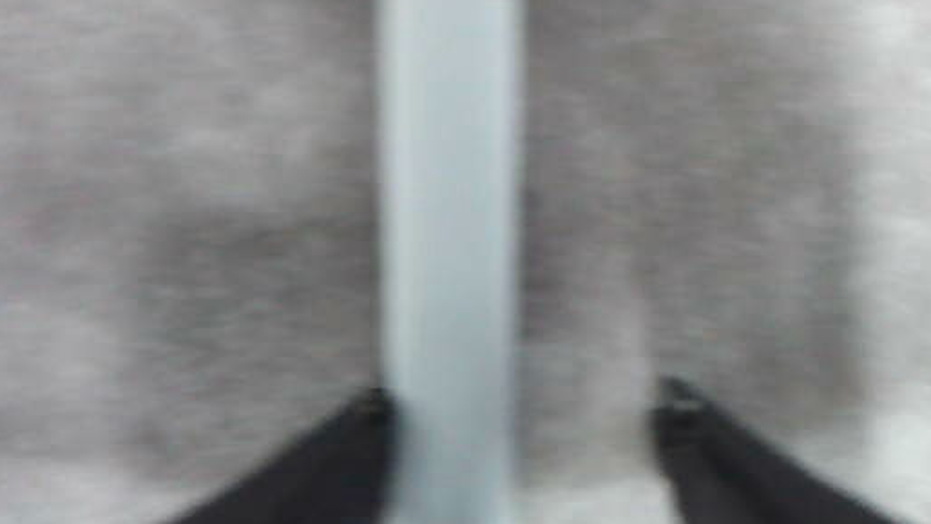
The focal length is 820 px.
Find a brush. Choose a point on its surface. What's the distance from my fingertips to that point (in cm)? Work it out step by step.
Where the fingertips would meet: at (527, 408), depth ≈ 13.3 cm
Brush: at (450, 169), depth ≈ 11.3 cm
Forward = object depth - fingertip depth = 11.3 - 13.3 = -2.0 cm
Right of the fingertips ≈ -1.1 cm
Down from the fingertips ≈ -3.7 cm
Distance = √(forward² + right² + down²) = √((-2.0)² + (-1.1)² + (-3.7)²) = 4.3 cm
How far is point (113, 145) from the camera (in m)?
0.126
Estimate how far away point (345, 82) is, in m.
0.130
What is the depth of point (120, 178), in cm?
12.6
